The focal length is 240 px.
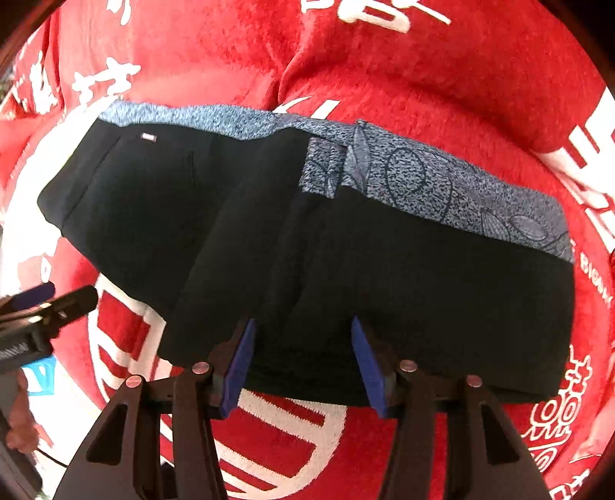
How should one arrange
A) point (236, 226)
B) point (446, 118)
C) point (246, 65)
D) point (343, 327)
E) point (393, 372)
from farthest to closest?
point (246, 65), point (446, 118), point (236, 226), point (343, 327), point (393, 372)

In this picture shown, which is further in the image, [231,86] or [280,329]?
[231,86]

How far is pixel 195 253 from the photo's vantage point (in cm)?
15.5

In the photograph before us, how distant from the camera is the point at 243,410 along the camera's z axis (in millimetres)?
128

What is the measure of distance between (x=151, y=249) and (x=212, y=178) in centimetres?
7.4

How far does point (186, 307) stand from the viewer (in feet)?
0.44

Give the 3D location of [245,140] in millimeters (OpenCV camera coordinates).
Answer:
(-48, -103, 178)

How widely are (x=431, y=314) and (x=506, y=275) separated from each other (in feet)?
0.23

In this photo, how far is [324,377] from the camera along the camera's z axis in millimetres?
117

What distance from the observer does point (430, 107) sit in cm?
19.1

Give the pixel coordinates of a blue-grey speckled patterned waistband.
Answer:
(442,185)

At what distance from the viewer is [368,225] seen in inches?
5.19

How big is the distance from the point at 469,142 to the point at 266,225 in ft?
0.74

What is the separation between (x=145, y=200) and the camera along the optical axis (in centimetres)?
16.5

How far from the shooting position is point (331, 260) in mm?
128

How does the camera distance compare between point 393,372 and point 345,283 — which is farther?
point 345,283

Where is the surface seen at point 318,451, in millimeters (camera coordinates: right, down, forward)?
(10, 122, 116)

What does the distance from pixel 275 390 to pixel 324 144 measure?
0.523 feet
